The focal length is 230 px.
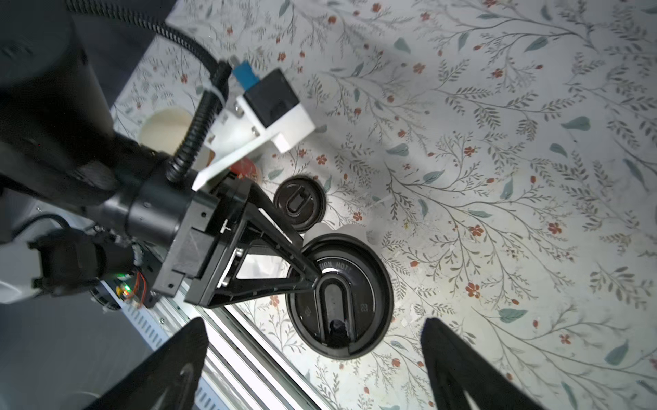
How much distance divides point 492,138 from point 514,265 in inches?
6.53

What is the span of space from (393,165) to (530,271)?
0.726ft

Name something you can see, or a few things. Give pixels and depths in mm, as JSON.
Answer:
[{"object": "loose black lid", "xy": [300, 204], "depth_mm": 363}]

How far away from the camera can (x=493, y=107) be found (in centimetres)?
33.3

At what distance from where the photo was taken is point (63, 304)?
473mm

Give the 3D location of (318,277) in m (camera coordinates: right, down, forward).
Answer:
(0.000, 0.054, 0.176)

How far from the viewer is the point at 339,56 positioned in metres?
0.394

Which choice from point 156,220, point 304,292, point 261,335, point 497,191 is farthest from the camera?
point 261,335

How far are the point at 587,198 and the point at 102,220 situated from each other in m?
0.505

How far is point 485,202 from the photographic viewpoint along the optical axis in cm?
32.4

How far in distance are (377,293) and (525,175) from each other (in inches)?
11.77

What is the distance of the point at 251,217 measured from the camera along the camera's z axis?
0.488ft

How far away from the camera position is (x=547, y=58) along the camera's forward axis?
0.325m

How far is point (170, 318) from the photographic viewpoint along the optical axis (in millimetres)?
413

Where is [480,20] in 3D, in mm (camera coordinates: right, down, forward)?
(248, -256, 350)

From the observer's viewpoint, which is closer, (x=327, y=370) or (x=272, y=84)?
(x=272, y=84)

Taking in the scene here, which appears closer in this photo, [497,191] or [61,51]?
[61,51]

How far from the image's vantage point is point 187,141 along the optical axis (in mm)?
136
